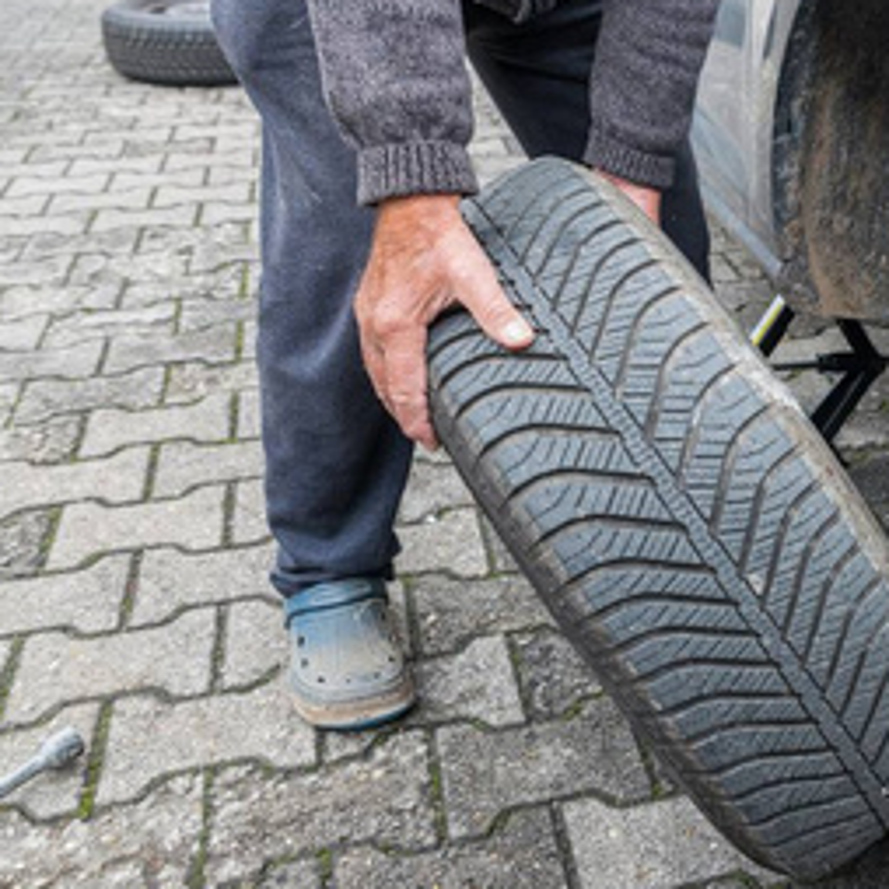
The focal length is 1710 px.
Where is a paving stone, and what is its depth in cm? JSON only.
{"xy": [75, 859], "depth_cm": 151.2}
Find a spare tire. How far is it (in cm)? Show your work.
Location: (691, 533)
Edge pixels: (488, 197), (880, 834)
Apparent size = sqrt((880 - 488)^2 + (834 - 197)^2) = 748 px
True size: about 55.3 cm
Depth = focal length * true size / apparent size = 1710 * 55.3 / 748 = 126.4 cm
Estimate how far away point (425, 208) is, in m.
1.288
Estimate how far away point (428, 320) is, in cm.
131.1
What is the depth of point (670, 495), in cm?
124.5
